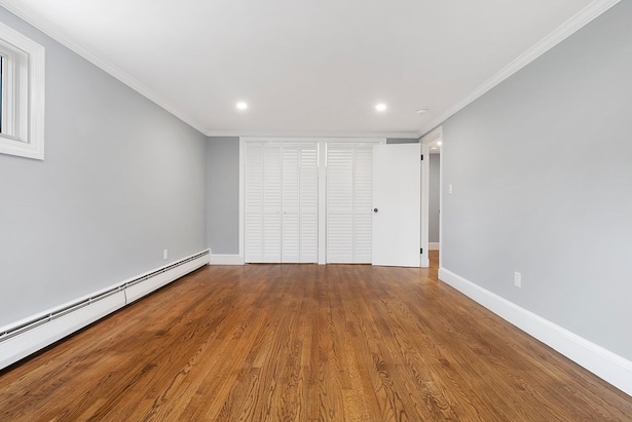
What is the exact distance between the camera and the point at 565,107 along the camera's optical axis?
1960 mm

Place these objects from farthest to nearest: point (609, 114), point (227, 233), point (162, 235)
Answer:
point (227, 233), point (162, 235), point (609, 114)

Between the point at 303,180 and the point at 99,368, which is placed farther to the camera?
the point at 303,180

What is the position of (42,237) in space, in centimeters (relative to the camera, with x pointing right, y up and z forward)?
(-197, -19, 202)

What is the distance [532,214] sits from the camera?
2.25 m

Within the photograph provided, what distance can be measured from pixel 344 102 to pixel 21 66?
2833 millimetres

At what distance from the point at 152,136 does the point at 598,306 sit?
4.35 m

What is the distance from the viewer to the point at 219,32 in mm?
2096

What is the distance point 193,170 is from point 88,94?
6.68 feet

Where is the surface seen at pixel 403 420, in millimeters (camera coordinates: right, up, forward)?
(415, -995, 1293)

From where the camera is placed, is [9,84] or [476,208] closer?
[9,84]

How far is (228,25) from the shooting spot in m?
2.01

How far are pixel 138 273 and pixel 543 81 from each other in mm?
4231

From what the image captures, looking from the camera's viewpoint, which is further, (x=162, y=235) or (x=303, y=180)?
(x=303, y=180)

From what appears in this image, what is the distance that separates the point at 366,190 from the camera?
500 centimetres

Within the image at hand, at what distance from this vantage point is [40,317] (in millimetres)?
1958

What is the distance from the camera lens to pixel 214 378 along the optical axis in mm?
1627

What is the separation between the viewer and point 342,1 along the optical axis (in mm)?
1754

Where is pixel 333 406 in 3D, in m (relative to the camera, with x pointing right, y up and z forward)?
(0.09, -0.99, 1.39)

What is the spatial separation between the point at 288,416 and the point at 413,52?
2.71m

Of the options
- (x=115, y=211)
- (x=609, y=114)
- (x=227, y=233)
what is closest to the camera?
(x=609, y=114)

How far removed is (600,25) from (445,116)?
6.95ft

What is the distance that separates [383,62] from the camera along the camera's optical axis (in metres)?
2.47
